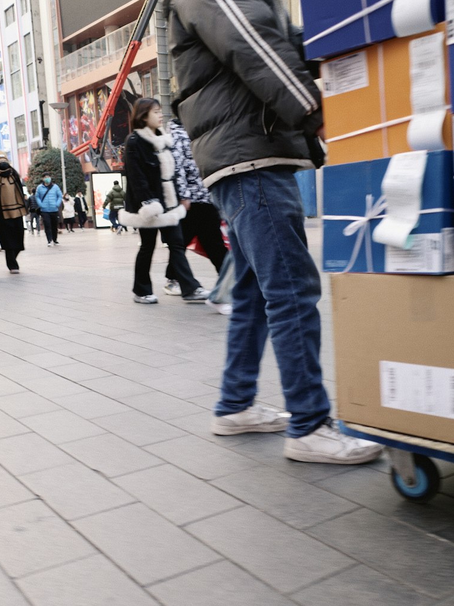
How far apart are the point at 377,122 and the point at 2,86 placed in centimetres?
6250

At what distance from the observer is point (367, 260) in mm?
2210

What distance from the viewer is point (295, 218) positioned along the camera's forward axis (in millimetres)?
2743

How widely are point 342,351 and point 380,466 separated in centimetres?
63

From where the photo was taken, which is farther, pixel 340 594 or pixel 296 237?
pixel 296 237

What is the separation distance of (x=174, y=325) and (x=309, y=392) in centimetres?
331

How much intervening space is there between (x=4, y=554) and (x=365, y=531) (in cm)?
105

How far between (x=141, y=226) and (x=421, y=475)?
5066 mm

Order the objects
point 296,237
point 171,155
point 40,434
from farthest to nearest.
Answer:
point 171,155
point 40,434
point 296,237

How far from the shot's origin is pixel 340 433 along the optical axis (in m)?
2.80

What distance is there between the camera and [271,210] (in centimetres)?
269

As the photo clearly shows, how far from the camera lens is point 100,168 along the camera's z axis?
39.0 meters

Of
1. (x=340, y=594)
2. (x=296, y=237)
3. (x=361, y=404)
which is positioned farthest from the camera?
(x=296, y=237)

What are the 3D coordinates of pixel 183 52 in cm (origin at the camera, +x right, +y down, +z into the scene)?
(-16, -91, 276)

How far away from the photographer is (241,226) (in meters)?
2.76

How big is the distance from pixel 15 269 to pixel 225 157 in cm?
958

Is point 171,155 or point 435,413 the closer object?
point 435,413

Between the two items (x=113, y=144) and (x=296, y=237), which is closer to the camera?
(x=296, y=237)

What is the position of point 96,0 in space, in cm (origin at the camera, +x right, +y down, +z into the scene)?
(-836, -1935, 4886)

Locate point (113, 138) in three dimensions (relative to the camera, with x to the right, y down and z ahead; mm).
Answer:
(-6517, -9418, 43618)

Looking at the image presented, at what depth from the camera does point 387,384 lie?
2.21 meters

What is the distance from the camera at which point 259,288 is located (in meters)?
2.94

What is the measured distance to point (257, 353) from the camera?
3.09 meters
